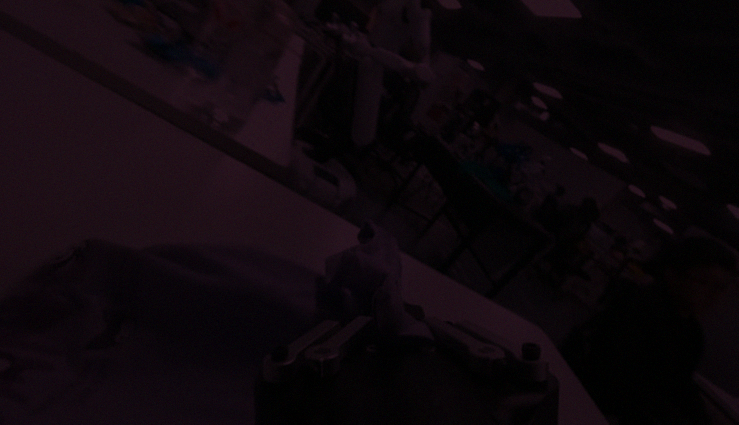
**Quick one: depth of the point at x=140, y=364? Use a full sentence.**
The point at x=140, y=364 appears at a camera distance of 23.5 centimeters.

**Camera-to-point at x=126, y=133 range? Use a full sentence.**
From where the picture was taken, the point at x=126, y=133 is about 42.1 centimeters away.

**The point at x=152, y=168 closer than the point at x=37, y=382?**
no

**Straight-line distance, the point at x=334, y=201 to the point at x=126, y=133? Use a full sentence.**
The direct distance between the point at x=334, y=201 and the point at x=126, y=133 works out to 184.8 centimeters.

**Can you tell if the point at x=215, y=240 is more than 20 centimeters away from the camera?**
yes

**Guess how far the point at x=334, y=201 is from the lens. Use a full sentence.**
The depth at the point at x=334, y=201 is 226.9 centimeters.

